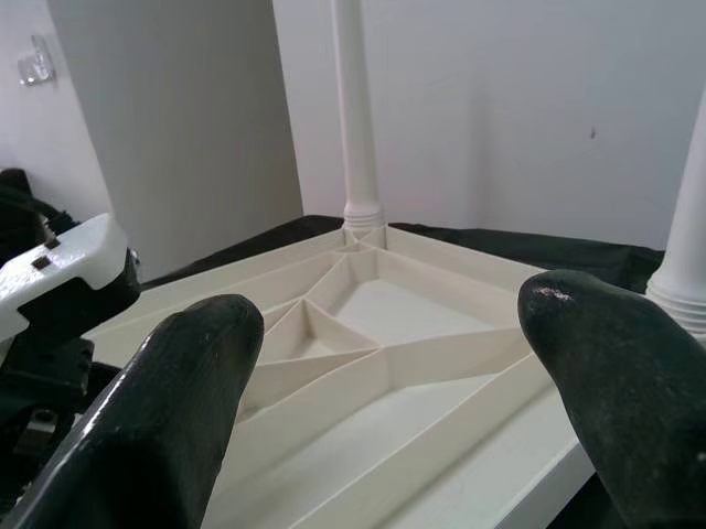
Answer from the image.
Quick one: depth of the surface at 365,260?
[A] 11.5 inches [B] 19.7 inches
B
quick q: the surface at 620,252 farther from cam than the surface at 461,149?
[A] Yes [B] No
B
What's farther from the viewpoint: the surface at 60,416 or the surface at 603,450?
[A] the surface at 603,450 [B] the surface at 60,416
B
